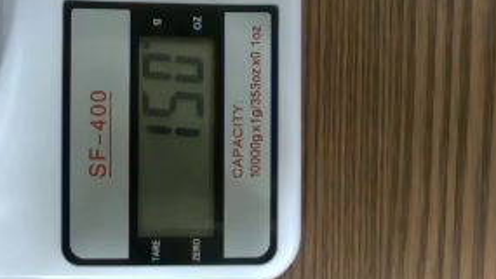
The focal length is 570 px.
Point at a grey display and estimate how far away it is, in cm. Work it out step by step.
Position in the image: (178, 110)
Edges: (178, 39), (178, 236)
Apparent size = 236 - 39 = 197 px
True size ~ 5.1 cm
Distance = focal length * true size / apparent size = 570 * 5.1 / 197 = 14.8 cm
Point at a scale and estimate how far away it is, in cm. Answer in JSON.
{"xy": [70, 154], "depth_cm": 14.5}
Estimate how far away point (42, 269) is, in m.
0.15
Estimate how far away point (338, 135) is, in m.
0.17
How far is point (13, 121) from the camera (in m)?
0.14
